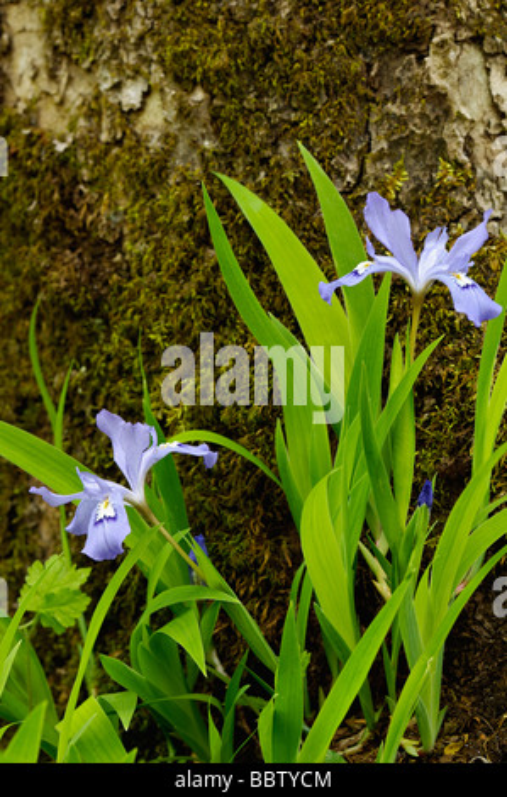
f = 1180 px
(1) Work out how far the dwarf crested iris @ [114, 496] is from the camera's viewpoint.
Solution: It's roughly 37.1cm from the lens.
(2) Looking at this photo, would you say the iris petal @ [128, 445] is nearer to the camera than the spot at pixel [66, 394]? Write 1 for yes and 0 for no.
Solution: 1
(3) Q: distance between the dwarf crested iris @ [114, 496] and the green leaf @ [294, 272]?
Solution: Looks like 11.3cm.
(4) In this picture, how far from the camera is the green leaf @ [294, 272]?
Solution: 42.9cm, roughly.
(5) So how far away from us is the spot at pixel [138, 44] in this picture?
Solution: That's 51.5cm.
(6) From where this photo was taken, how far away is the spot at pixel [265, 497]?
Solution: Approximately 47.4cm.
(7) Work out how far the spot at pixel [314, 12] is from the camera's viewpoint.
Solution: Somewhere near 47.8cm.
